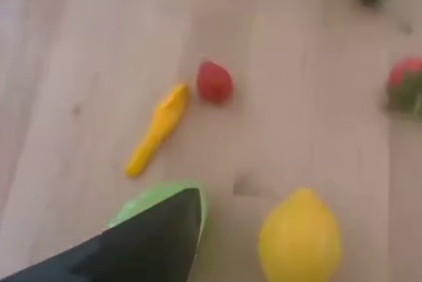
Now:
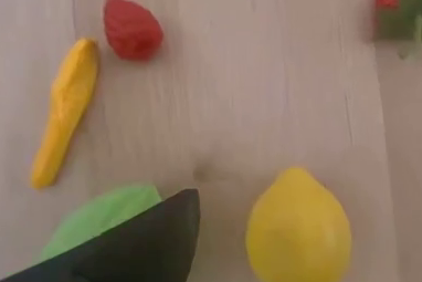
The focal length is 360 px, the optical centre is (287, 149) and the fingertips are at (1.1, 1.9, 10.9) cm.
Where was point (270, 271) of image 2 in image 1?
[273, 269]
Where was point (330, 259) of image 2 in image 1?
[319, 259]
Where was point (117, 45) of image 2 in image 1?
[202, 91]
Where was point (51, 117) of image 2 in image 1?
[149, 127]
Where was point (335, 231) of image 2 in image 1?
[327, 241]
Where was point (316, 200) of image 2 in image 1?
[315, 211]
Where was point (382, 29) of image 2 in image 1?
[394, 102]
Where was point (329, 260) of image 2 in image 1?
[318, 260]
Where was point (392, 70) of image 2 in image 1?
[401, 134]
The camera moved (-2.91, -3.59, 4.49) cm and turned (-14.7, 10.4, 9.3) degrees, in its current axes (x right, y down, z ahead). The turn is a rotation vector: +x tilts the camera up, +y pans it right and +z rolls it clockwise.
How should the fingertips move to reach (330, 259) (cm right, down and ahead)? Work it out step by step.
In image 1: (319, 259)
Lens distortion: small
With the camera's turn undone = (319, 259) rotated by (14.7, -10.4, -9.3) degrees = (263, 162)
Parallax in y = 162 - 259 = -97 px
Pixels from centre = 162 - 149 = 13 px
Depth = (focal length * move down - pixels from centre * move ahead) / parallax = (360 * (-3.59) - 13 * 4.49) / (-97) = (-1292.4 - 58.37) / (-97) = -1350.77 / (-97) = 13.9 cm
Right of the camera = (x - centre x) * depth / focal length = (330 - 287) * 13.9 / 360 = 1.7 cm
Down from the camera = (y - centre y) * depth / focal length = (259 - 149) * 13.9 / 360 = 4.2 cm
Offset = (right, down, depth) - fingertips = (1.7, 4.2, 13.9) - (1.1, 1.9, 10.9) = (0.6, 2.3, 3.0) cm
Is that point where the fingertips would close? no
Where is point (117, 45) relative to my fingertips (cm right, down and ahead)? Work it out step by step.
In image 1: (202, 91)
Lens distortion: small
With the camera's turn undone = (202, 91) rotated by (14.7, -10.4, -9.3) degrees = (101, 5)
Parallax in y = 5 - 45 = -40 px
Pixels from centre = 5 - 149 = -144 px
Depth = (focal length * move down - pixels from centre * move ahead) / parallax = (360 * (-3.59) - (-144) * 4.49) / (-40) = (-1292.4 - (-646.56)) / (-40) = -645.84 / (-40) = 16.1 cm
Right of the camera = (x - centre x) * depth / focal length = (117 - 287) * 16.1 / 360 = -7.6 cm
Down from the camera = (y - centre y) * depth / focal length = (45 - 149) * 16.1 / 360 = -4.7 cm
Offset = (right, down, depth) - fingertips = (-7.6, -4.7, 16.1) - (1.1, 1.9, 10.9) = (-8.7, -6.6, 5.2) cm
Is that point where the fingertips would close? no
